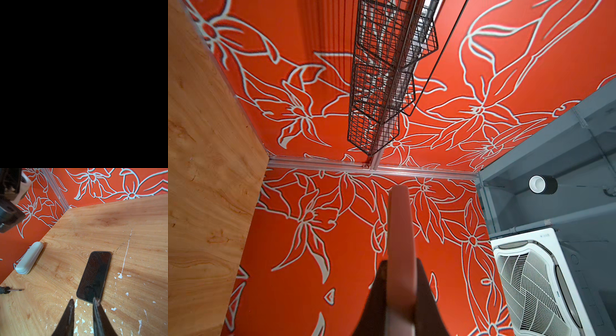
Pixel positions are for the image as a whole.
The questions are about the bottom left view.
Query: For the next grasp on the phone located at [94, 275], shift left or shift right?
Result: With respect to the fingers, the phone located at [94, 275] is located on the right.
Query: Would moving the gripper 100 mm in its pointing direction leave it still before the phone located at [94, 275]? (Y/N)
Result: Y
